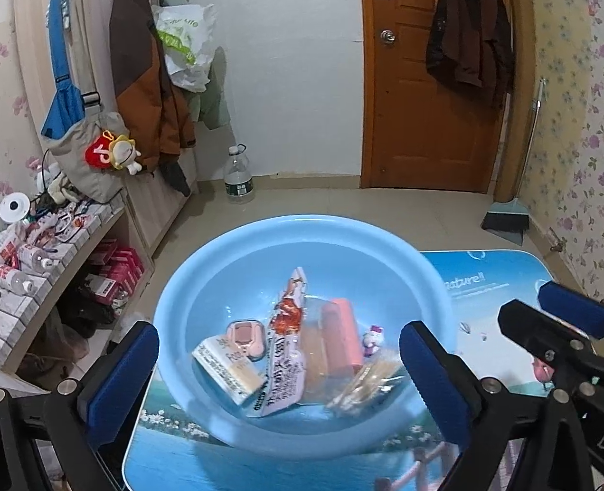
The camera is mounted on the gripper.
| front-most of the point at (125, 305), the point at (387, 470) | the point at (387, 470) |
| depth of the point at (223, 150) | 5.2 feet |
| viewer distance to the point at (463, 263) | 1.3 feet |
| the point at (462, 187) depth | 5.5 feet |
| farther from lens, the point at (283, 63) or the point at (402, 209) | the point at (402, 209) |
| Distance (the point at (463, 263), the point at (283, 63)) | 4.4 feet |
